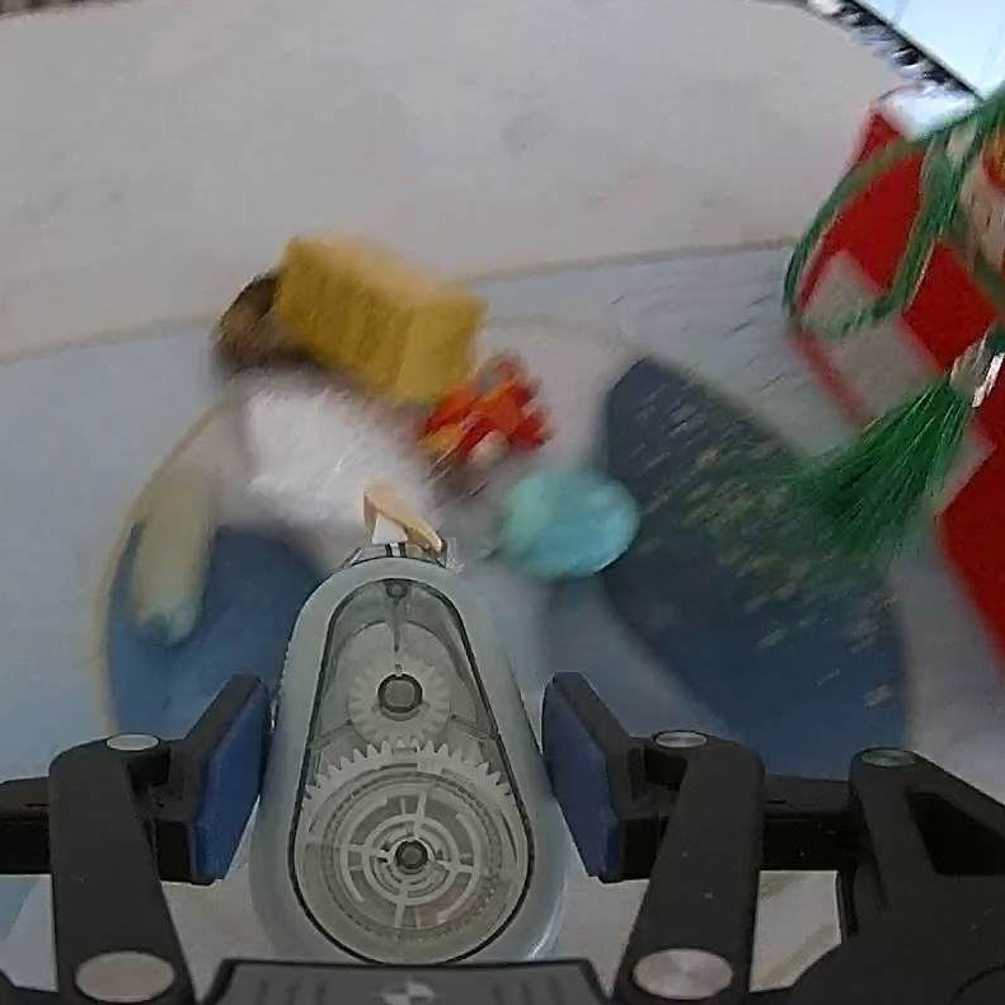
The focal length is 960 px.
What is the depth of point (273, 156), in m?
0.41
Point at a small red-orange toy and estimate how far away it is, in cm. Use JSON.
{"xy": [496, 417], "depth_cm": 30.2}
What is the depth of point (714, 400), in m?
0.34
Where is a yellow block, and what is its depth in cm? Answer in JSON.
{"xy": [369, 313], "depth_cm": 28.9}
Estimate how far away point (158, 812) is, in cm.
9.8
